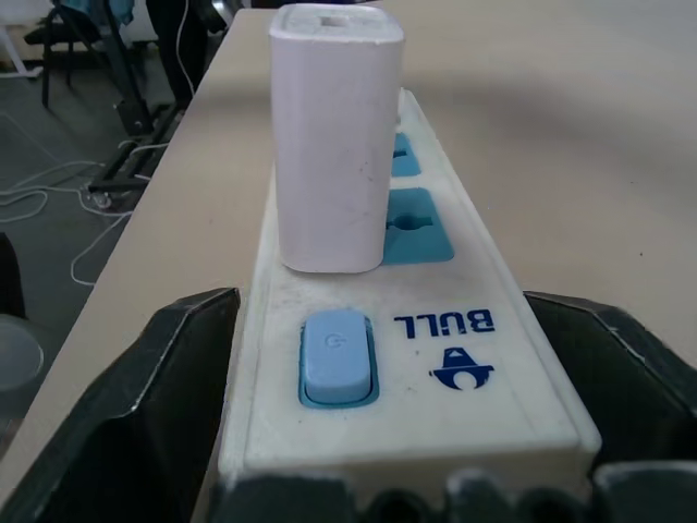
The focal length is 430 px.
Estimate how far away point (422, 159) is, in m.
0.133
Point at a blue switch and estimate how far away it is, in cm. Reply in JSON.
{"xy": [337, 354], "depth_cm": 7.1}
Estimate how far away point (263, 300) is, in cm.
8.6
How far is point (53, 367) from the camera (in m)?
0.133
